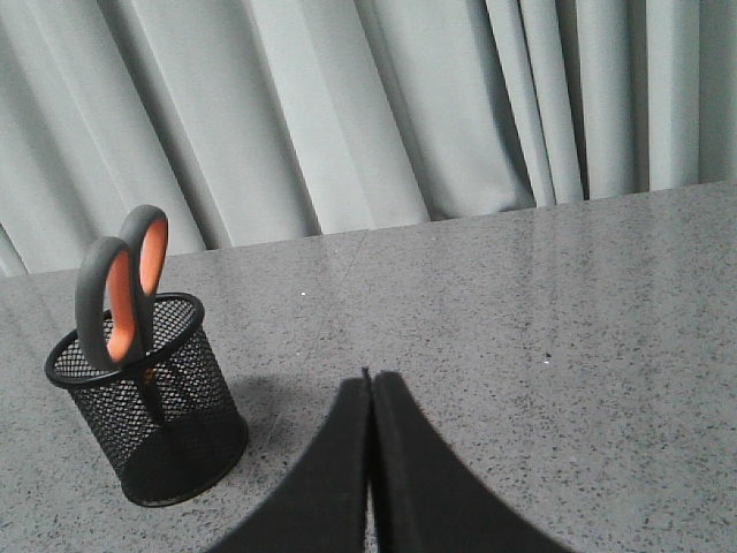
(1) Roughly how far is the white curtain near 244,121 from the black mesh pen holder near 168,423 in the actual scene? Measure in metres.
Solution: 0.399 m
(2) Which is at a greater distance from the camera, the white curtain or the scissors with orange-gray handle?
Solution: The white curtain
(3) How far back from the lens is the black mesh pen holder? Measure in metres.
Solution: 0.314 m
